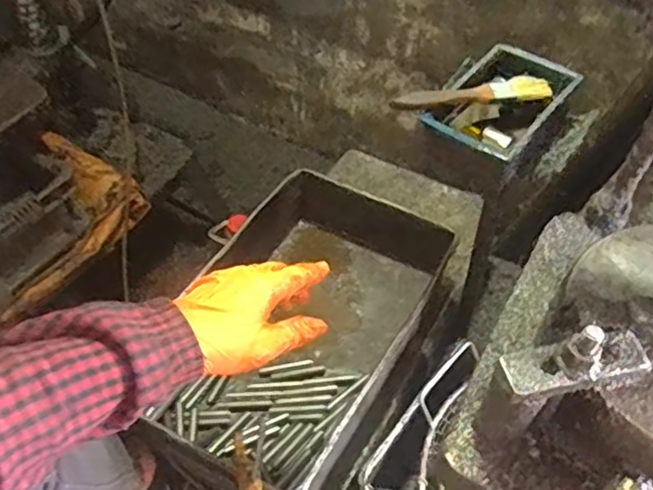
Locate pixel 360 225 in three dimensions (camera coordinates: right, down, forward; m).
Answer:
(0.057, -0.032, 1.056)

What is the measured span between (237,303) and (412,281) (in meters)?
0.547

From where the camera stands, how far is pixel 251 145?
6.780 ft

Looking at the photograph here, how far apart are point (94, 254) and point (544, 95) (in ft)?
3.011

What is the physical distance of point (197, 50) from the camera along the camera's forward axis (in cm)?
200.8

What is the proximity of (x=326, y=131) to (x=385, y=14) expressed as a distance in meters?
0.441

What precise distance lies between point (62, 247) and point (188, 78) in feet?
3.471

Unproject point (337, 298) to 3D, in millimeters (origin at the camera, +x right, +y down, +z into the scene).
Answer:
(17, 83, 993)

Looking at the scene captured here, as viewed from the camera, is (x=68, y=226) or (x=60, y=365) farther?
(x=68, y=226)

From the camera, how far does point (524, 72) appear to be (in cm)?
67.1

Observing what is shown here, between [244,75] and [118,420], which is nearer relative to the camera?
[118,420]

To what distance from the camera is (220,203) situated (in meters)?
2.055

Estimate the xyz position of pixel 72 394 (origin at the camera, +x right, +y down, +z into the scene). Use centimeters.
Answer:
(-17.8, 10.5, 44.9)

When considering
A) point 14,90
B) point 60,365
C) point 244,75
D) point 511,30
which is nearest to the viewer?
point 60,365

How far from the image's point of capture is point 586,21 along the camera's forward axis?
1.283 m

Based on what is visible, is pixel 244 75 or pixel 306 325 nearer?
pixel 306 325

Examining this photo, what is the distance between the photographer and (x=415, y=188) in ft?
3.757

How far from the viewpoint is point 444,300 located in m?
0.949

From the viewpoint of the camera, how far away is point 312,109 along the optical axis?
1893 mm

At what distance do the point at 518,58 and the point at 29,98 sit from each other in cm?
83.1

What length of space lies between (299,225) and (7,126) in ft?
1.691

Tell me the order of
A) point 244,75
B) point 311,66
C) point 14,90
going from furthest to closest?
point 244,75 > point 311,66 > point 14,90

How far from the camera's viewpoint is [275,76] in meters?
1.903
